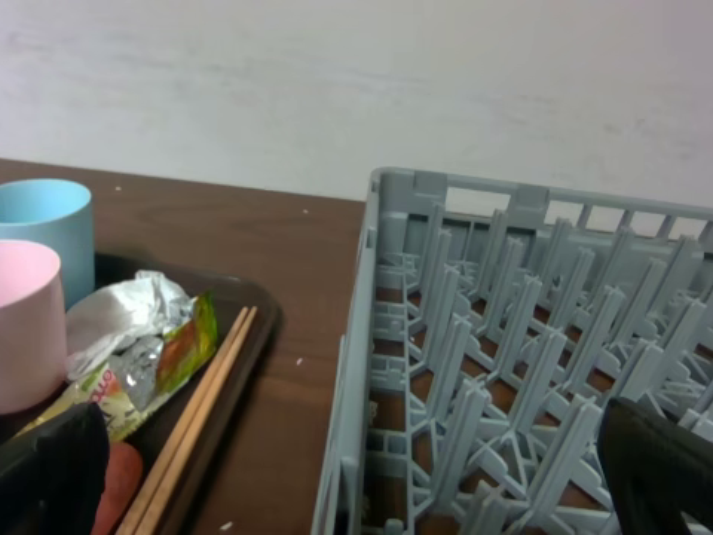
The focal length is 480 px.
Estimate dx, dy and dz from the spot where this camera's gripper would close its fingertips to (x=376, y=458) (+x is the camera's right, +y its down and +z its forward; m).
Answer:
(0.012, 0.072, 0.173)

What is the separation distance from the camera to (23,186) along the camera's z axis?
0.357 meters

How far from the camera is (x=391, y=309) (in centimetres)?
39.0

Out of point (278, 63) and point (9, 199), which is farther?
point (278, 63)

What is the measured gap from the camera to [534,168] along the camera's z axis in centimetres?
58.2

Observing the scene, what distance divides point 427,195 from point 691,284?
0.241m

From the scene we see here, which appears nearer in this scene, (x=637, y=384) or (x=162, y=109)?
(x=637, y=384)

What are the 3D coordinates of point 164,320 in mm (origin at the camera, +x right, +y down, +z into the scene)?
(-125, 34, 312)

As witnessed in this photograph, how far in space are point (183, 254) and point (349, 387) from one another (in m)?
0.319

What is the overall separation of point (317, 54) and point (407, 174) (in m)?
0.207

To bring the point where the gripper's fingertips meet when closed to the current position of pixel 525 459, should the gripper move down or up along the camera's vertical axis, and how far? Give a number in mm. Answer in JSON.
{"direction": "down", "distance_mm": 77}

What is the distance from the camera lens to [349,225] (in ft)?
1.818

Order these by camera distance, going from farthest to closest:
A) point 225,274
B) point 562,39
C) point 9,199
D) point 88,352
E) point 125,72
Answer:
point 125,72
point 562,39
point 225,274
point 9,199
point 88,352

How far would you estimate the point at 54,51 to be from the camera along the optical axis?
0.543m

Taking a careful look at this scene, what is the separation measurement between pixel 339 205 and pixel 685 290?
0.368 m

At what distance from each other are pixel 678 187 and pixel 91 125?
0.722 metres

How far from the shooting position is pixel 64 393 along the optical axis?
282 mm

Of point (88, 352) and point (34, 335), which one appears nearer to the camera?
point (34, 335)

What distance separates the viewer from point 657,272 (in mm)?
382

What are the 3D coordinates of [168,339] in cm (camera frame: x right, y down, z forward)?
(-11.4, 4.4, 29.1)

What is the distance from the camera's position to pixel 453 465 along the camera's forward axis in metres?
0.241

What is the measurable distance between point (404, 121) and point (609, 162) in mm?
251

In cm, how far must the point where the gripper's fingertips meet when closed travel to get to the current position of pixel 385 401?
23.0

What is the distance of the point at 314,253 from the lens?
1.612ft

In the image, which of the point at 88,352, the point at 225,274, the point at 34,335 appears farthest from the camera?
the point at 225,274

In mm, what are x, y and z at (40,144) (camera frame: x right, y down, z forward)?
(-398, -155, 601)

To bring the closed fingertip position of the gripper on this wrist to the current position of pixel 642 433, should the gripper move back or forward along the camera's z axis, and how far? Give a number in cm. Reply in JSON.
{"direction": "back", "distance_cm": 1.8}
